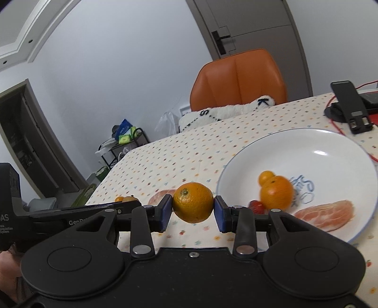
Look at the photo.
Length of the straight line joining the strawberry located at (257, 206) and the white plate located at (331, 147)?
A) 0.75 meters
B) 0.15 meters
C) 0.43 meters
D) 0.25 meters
B
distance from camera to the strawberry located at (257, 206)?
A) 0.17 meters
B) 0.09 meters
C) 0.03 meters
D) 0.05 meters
A
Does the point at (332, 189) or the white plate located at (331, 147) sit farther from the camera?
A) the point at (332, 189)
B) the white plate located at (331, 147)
B
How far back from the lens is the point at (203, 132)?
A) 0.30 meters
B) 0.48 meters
B
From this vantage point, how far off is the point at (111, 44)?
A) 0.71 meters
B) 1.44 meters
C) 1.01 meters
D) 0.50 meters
B
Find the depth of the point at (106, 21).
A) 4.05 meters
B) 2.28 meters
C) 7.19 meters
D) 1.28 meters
D
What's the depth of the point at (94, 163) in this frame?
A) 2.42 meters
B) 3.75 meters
A
